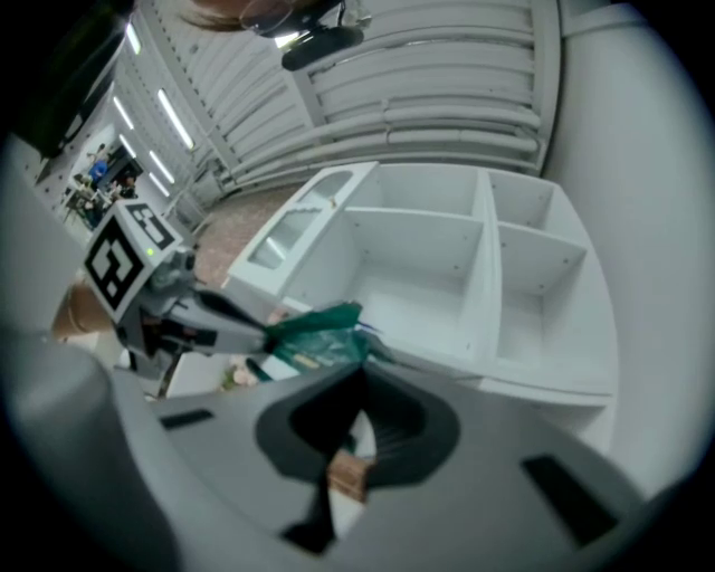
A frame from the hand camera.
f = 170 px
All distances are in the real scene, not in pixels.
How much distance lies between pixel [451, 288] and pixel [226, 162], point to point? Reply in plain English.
342.2 cm or so.
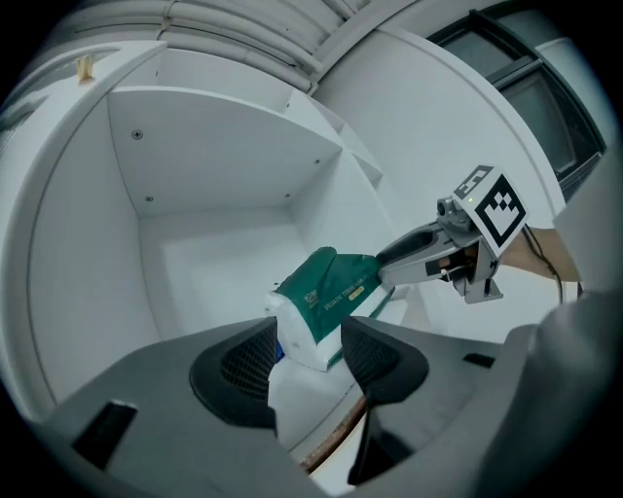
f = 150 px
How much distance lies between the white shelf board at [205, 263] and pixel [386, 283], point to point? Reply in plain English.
31.9 cm or so.
